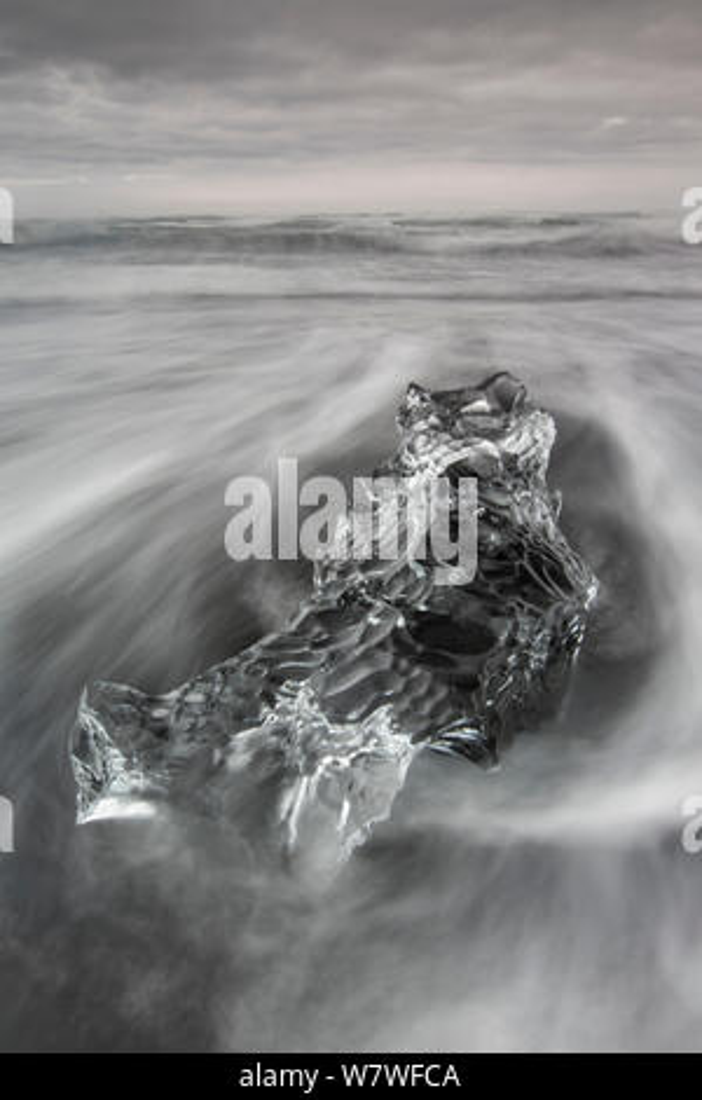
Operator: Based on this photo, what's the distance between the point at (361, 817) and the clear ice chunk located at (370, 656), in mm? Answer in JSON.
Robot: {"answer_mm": 192}
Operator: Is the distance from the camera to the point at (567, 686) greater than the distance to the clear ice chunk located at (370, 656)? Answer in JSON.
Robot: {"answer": true}
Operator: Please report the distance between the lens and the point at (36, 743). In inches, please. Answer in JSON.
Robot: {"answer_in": 62.4}
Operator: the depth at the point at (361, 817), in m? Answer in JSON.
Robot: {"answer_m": 1.337}
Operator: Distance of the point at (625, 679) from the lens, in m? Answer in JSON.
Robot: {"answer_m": 1.613}
